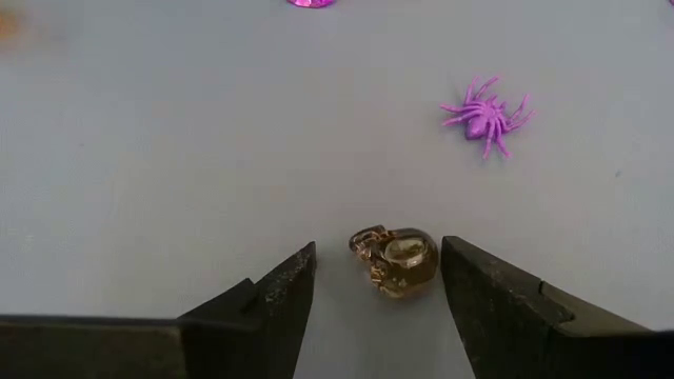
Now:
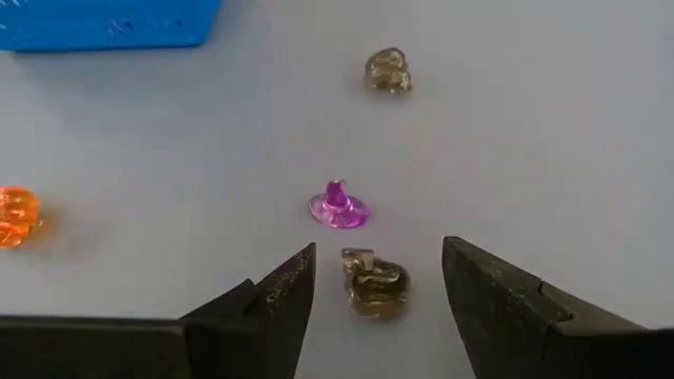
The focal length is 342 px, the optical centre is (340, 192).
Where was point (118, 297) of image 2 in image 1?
[90, 45]
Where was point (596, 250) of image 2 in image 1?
out of view
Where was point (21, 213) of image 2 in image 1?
out of view
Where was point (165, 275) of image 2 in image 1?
[136, 24]
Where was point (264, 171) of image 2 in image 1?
out of view
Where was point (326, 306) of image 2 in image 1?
[305, 38]
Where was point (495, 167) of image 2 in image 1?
out of view
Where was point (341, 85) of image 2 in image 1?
out of view
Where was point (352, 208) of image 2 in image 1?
out of view
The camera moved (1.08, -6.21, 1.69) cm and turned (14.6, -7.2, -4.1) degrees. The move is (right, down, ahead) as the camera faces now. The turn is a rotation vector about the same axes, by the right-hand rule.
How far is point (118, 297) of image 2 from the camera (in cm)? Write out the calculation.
In image 1: (90, 45)
Lens distortion: small
With the camera's turn undone = (90, 45) rotated by (-14.6, 7.2, 4.1) degrees = (172, 133)
Disparity in y = 133 − 297 = -164 px
Pixels from centre = 133 − 192 = -59 px
Depth = (focal length × move down − pixels from centre × move ahead) / disparity = (342 × (-6.21) − (-59) × 1.69) / (-164) = (-2123.82 − (-99.71)) / (-164) = -2024.11 / (-164) = 12.3 cm
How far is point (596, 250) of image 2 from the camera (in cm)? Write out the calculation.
In image 1: out of view, so can't triangulate
Depth ≈ 12.2 cm
